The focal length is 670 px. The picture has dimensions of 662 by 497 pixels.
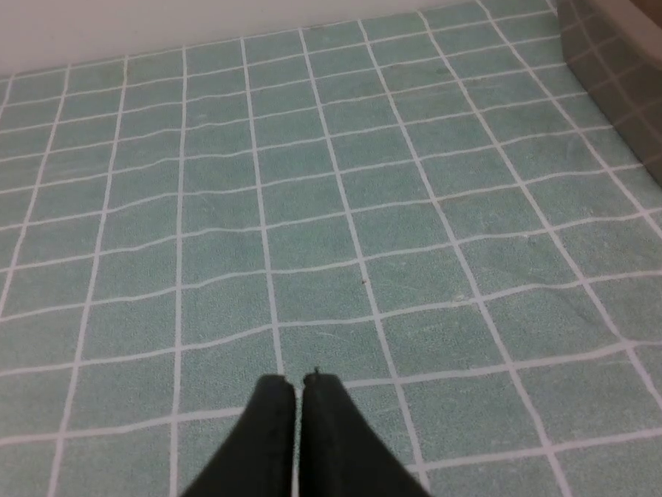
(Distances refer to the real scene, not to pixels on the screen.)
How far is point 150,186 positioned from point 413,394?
224 mm

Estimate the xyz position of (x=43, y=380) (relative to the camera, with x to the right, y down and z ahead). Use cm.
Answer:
(-13.4, 6.2, 30.4)

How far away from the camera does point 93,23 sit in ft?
1.769

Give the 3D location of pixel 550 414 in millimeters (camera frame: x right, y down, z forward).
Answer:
(87, 66, 273)

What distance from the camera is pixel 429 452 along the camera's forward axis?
26.4 cm

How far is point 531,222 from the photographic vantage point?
36.2 cm

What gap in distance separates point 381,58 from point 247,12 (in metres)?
0.124

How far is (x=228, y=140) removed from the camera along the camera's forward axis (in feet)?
1.469

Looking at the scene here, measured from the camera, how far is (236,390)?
0.292 metres

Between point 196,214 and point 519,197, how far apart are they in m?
0.183

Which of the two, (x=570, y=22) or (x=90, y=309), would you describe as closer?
(x=90, y=309)

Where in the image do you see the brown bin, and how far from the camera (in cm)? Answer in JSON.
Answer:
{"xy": [657, 109], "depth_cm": 33.4}

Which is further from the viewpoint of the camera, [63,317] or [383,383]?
[63,317]

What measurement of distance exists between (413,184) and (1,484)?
262 mm

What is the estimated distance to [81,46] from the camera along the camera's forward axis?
55.1cm

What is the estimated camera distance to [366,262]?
13.73 inches

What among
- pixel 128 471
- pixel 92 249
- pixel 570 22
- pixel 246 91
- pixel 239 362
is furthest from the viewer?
pixel 246 91

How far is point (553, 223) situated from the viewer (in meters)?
0.360
